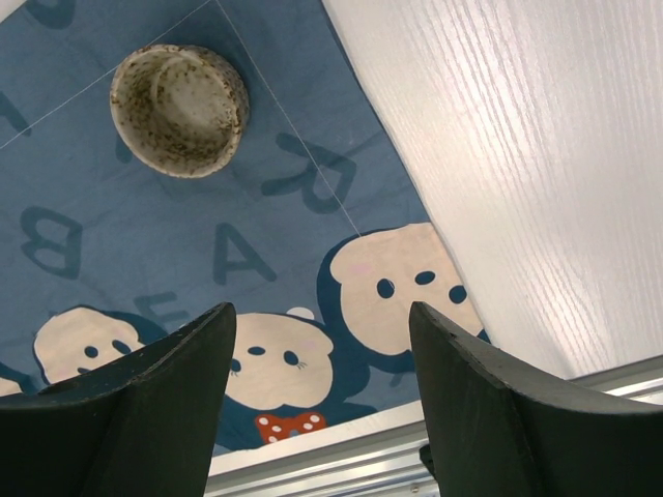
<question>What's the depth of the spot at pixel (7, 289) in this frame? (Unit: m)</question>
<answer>0.35</answer>
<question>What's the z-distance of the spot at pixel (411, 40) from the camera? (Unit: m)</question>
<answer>0.23</answer>
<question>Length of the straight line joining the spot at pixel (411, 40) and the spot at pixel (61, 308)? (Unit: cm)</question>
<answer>35</answer>
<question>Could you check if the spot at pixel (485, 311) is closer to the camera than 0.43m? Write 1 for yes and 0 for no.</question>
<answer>1</answer>
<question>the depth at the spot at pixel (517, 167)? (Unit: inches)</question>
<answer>10</answer>
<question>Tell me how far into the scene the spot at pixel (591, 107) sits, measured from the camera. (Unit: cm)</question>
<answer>24</answer>
